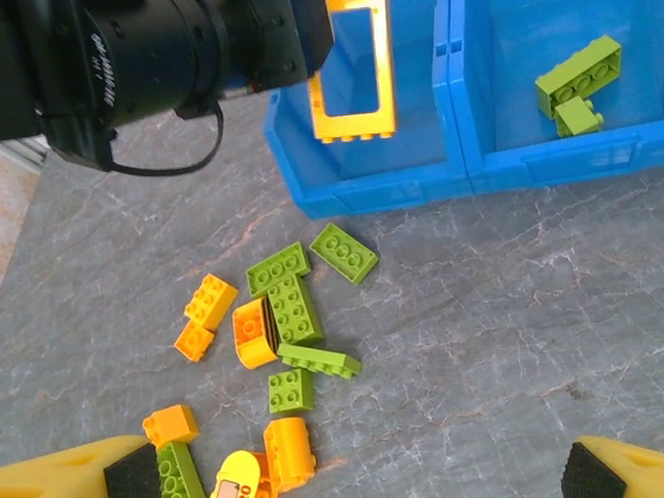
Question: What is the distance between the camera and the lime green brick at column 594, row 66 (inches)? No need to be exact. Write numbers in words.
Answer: fourteen inches

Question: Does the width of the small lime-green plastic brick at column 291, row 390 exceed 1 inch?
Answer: yes

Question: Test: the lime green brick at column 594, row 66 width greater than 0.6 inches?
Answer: yes

